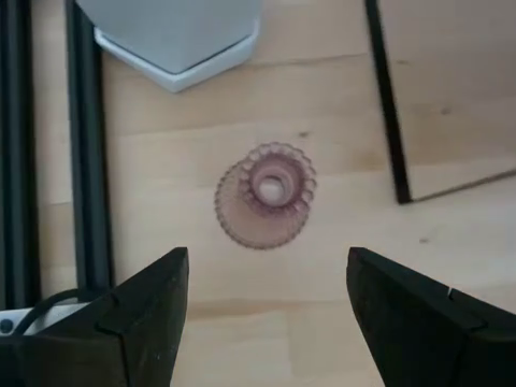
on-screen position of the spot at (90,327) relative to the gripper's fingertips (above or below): Below.
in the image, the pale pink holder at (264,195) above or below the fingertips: Above.
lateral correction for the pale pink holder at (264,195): Right.
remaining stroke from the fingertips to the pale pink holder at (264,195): 6 in.
